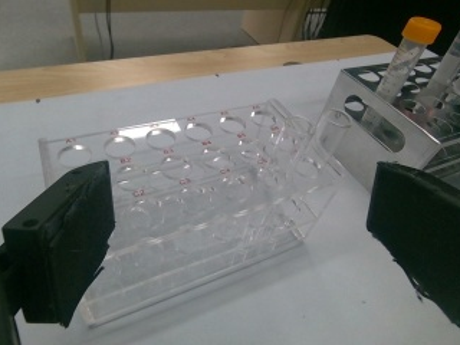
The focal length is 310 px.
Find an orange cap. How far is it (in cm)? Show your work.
Pixel: (420, 30)
Edges: (407, 25), (436, 35)
Span in the image = √((436 − 407)² + (35 − 25)²) = 31 px
Real span ≈ 2.0 cm
Distance = focal length × real span / span in the image = 310 × 2.0 / 31 = 20.0 cm
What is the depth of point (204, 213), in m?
0.15
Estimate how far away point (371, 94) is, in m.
0.25
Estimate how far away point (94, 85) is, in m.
0.37
